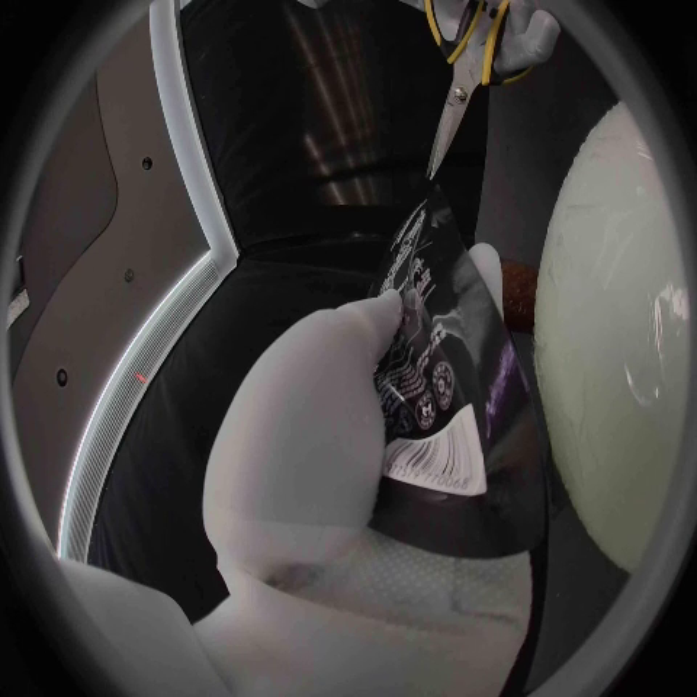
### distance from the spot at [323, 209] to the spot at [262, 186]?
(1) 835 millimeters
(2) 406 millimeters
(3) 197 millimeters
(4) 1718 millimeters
2

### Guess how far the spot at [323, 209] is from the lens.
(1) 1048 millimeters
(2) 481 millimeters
1

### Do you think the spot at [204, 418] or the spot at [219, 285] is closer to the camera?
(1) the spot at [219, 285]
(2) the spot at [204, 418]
2

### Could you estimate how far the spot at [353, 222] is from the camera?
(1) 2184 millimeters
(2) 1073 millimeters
2

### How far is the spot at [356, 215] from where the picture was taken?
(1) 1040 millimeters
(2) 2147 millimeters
1

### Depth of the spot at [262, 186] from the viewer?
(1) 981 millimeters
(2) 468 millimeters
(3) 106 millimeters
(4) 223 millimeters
1

